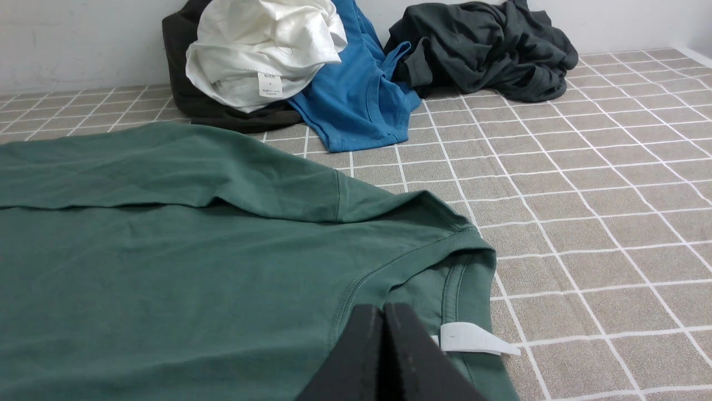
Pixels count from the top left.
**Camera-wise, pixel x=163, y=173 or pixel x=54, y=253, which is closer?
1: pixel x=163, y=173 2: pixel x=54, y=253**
2

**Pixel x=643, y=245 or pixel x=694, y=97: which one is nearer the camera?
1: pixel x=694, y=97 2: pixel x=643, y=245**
2

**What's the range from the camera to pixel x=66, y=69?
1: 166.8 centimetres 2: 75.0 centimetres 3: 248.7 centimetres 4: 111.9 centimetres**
2

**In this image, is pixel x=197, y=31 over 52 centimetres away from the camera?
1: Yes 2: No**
1

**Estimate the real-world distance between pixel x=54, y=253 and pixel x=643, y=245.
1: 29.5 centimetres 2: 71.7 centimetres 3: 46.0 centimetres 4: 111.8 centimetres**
3

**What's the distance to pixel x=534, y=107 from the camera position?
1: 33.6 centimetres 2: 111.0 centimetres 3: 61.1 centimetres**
3

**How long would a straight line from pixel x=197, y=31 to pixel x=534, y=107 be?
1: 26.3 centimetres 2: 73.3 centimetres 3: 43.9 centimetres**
3

